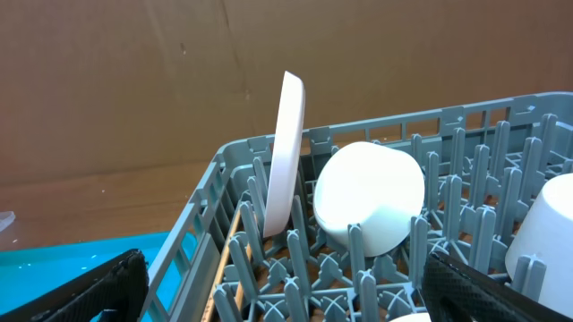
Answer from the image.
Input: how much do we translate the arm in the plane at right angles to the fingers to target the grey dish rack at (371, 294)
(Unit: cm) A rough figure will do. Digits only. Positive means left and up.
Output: [-6, -10]
